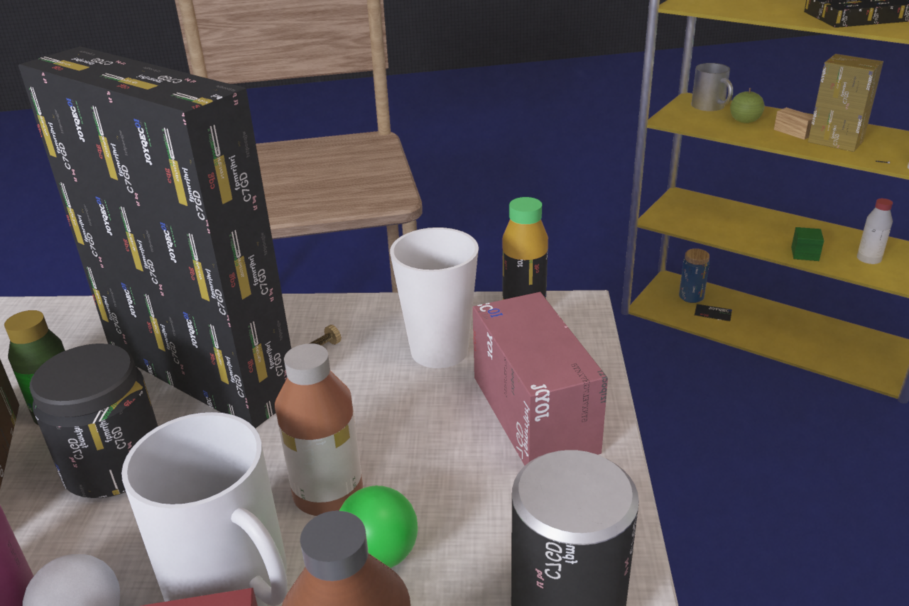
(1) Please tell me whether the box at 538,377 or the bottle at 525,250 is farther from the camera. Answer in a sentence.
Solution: Out of the box at 538,377 and the bottle at 525,250, the one further from the camera is the bottle.
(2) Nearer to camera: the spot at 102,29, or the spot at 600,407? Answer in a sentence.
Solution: Between the spot at 102,29 and the spot at 600,407, the one closer to the camera is the spot at 600,407.
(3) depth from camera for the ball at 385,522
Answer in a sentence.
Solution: As far as I can tell, the ball at 385,522 is 555 millimetres from the camera.
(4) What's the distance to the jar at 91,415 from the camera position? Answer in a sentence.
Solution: In this image, the depth of the jar at 91,415 is roughly 608 millimetres.
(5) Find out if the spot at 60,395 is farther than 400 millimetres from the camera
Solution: yes
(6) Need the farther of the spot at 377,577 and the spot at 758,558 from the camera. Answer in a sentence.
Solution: As for the spot at 377,577 and the spot at 758,558, the farther away is the spot at 758,558.
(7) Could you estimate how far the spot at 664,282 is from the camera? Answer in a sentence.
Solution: The image puts the spot at 664,282 at a depth of 2208 millimetres.
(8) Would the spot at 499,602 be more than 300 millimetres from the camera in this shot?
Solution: yes
